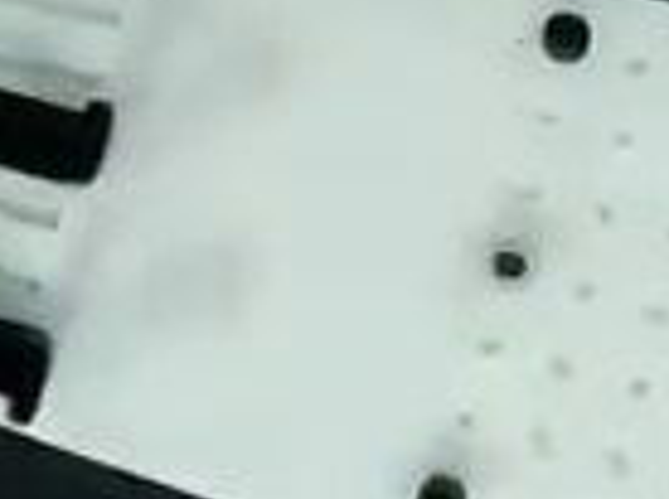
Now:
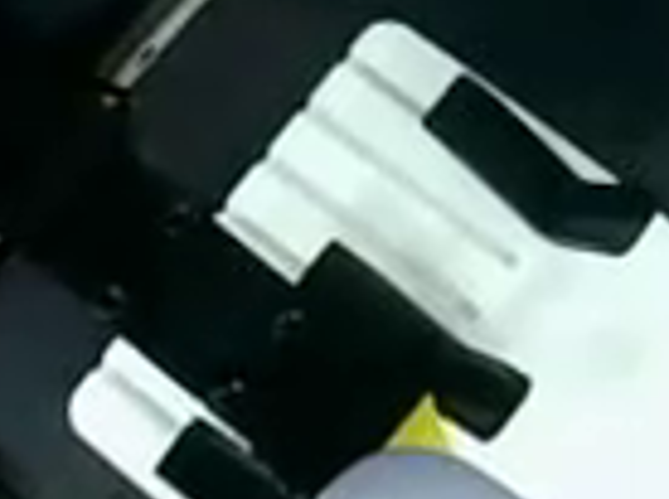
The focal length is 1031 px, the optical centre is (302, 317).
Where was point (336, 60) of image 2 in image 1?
out of view
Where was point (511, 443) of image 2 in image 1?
[176, 186]
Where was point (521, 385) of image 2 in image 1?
[105, 112]
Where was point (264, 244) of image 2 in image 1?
out of view
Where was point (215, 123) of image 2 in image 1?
out of view
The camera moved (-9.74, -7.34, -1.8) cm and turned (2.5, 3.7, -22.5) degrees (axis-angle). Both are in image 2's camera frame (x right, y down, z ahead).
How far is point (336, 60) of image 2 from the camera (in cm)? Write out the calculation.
Match in image 1: out of view, so can't triangulate
Depth by eye ≈ 31.5 cm
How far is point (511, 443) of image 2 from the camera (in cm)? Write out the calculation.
Match in image 1: (176, 186)
Lens distortion: small
Corrected for the turn = (176, 186) rotated by (-2.5, -3.7, 22.5) degrees = (162, 178)
Disparity in x = 162 - 511 = -349 px
Pixels from centre = 162 - 302 = -140 px
Depth = (focal length · move right - pixels from centre · move ahead) / disparity = (1031 · (-9.74) - (-140) · (-1.8)) / (-349) = (-10041.94 - 252) / (-349) = -10293.94 / (-349) = 29.5 cm
